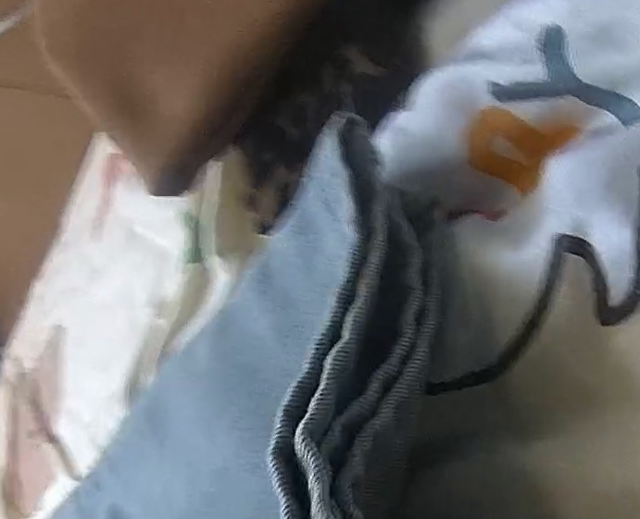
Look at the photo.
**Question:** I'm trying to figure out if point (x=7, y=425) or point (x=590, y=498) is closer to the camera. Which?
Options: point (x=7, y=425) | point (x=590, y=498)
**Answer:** point (x=590, y=498)

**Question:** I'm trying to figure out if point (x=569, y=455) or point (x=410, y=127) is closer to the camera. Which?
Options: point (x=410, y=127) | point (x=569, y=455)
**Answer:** point (x=569, y=455)

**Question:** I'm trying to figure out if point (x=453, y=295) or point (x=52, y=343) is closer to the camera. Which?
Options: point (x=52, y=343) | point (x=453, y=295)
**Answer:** point (x=453, y=295)

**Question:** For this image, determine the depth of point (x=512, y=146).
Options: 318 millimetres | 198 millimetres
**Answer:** 198 millimetres

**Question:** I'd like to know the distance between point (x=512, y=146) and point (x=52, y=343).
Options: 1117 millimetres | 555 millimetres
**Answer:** 555 millimetres

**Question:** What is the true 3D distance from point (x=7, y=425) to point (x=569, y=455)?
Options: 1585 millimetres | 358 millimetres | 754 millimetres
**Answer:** 754 millimetres

